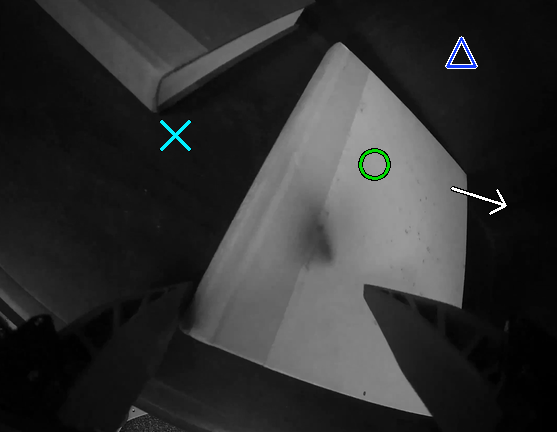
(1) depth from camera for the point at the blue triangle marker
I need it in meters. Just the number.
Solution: 0.176
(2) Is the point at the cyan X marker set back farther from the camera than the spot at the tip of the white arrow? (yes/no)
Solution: No.
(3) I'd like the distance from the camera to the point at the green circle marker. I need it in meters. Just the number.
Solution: 0.169
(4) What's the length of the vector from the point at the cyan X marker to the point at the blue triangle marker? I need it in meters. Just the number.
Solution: 0.229
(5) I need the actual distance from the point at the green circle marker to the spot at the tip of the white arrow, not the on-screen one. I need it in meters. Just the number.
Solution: 0.218
